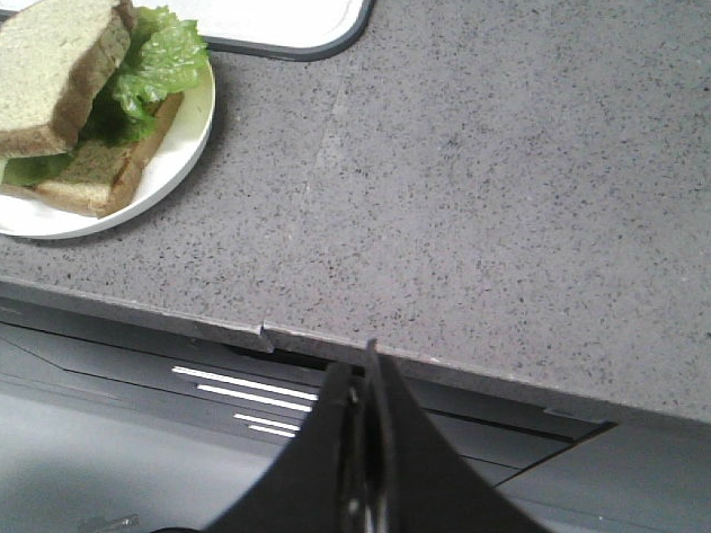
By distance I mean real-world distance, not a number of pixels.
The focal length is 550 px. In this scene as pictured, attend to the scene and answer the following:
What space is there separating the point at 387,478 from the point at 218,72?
14.75 inches

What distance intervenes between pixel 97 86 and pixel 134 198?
0.067m

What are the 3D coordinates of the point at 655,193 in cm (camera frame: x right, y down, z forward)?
(17.6, -4.3, 32.9)

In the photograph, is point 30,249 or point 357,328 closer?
point 357,328

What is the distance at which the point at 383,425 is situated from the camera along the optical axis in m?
0.087

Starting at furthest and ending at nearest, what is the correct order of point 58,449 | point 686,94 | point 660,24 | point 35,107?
point 58,449
point 660,24
point 686,94
point 35,107

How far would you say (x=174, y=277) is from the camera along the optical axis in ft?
1.059

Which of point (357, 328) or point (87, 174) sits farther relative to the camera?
point (87, 174)

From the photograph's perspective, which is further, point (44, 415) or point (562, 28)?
point (44, 415)

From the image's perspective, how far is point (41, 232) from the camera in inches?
12.47

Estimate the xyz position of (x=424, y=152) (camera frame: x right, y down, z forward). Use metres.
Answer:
(0.044, -0.072, 0.352)

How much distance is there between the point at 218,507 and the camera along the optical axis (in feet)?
3.409

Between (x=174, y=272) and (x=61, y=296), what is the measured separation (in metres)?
0.068

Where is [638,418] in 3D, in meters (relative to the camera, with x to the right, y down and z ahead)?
(0.144, 0.077, 0.287)

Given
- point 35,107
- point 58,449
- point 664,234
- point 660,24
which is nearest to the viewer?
point 35,107

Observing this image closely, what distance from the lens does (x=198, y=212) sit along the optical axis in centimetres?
34.2

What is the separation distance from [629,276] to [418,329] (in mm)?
119

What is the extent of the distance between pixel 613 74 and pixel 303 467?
0.377 m

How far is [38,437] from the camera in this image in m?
1.118

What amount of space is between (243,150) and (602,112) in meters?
0.232

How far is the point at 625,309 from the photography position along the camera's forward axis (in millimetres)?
299

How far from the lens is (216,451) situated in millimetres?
1082

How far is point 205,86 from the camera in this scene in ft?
1.195
